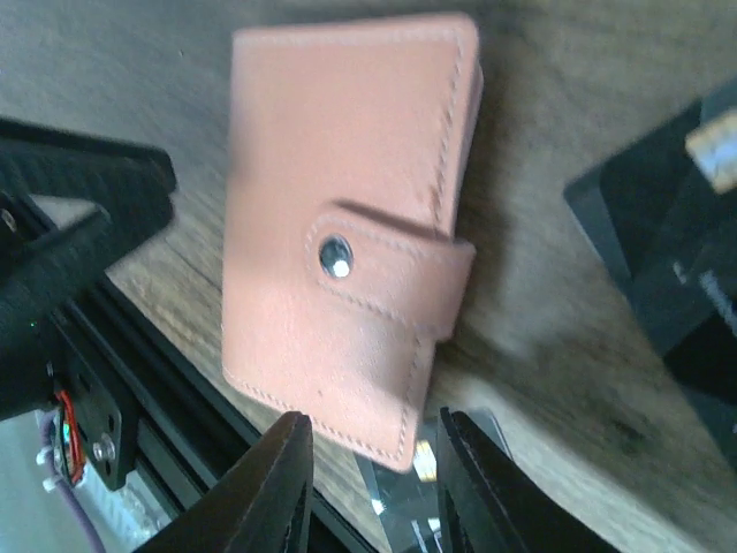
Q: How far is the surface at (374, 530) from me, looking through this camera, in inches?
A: 5.8 inches
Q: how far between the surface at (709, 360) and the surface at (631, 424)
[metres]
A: 0.021 metres
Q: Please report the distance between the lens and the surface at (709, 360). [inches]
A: 3.3 inches
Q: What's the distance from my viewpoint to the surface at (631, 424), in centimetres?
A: 9.4 centimetres
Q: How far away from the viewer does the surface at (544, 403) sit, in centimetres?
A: 10.5 centimetres
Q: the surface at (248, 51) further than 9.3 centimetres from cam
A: Yes
